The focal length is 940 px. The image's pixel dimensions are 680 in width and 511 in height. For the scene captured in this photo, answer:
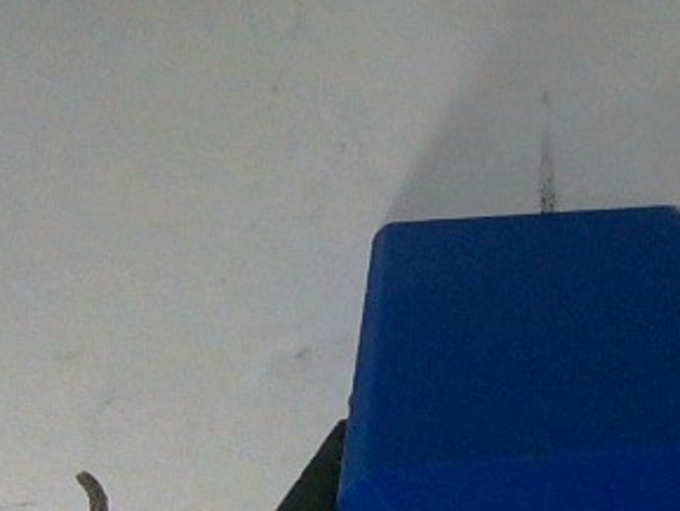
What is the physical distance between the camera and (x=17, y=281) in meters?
0.137

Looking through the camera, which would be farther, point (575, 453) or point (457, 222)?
point (457, 222)

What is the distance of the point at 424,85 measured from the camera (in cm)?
12.7

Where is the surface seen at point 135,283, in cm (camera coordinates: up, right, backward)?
(-0.4, -2.8, -13.7)

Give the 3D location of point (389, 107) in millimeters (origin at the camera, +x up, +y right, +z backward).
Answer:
(20, 7, -128)

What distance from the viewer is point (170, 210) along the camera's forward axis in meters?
0.133

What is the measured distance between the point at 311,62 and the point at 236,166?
0.058 ft

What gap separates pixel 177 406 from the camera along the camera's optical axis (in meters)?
0.142

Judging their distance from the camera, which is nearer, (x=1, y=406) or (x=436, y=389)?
(x=436, y=389)

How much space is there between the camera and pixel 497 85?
127 mm

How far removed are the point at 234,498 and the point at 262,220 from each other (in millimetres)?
44

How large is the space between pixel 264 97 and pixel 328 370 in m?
0.041

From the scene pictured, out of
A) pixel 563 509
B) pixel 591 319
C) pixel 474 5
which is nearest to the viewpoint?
pixel 563 509

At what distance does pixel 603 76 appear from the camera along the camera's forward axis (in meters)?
0.126

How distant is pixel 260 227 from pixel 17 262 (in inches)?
1.32

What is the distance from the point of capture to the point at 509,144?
0.129 meters

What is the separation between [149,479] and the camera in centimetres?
14.6

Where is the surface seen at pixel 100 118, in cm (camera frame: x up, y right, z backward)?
(1.8, -3.2, -13.0)

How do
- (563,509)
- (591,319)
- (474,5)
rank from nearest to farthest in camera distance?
1. (563,509)
2. (591,319)
3. (474,5)

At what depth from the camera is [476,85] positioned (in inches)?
5.00

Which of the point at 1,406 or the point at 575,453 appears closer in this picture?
the point at 575,453

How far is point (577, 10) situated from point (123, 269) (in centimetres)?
7.2

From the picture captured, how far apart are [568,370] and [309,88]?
0.061 meters
